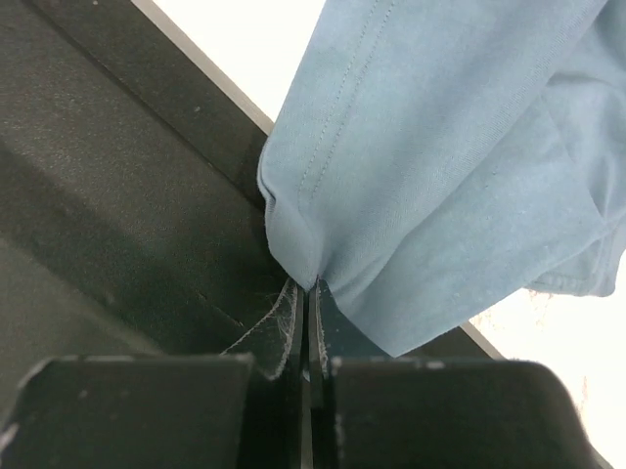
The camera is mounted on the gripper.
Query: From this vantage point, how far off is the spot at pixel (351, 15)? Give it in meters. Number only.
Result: 0.152
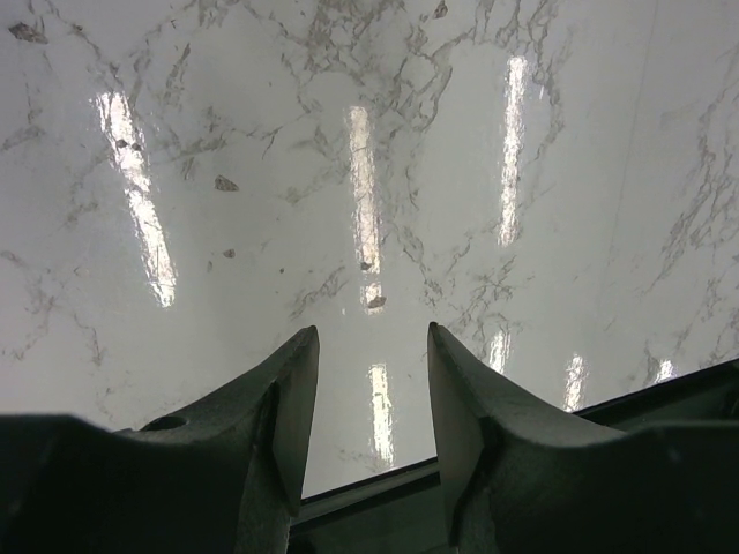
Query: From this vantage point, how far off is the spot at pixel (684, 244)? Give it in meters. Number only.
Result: 0.328
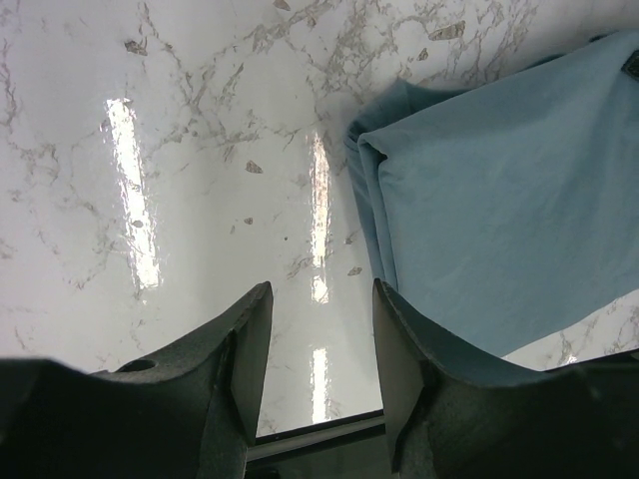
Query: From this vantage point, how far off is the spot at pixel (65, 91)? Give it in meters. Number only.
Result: 0.194
